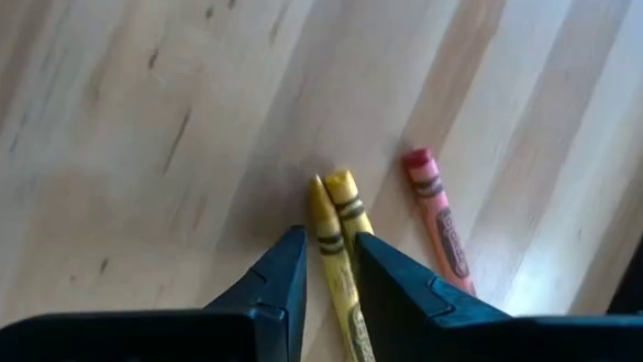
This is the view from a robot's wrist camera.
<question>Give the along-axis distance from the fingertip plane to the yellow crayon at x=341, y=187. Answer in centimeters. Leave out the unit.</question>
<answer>0.7</answer>
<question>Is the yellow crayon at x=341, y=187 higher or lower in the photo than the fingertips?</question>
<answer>Higher</answer>
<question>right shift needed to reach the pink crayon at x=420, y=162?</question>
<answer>Yes</answer>
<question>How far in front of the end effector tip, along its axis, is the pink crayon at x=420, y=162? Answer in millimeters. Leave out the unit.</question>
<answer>18</answer>
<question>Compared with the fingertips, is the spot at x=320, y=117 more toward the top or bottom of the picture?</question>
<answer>Top</answer>
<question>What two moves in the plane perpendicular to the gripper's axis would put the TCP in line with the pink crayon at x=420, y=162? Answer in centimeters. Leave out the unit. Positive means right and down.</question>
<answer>(2.8, -2.1)</answer>
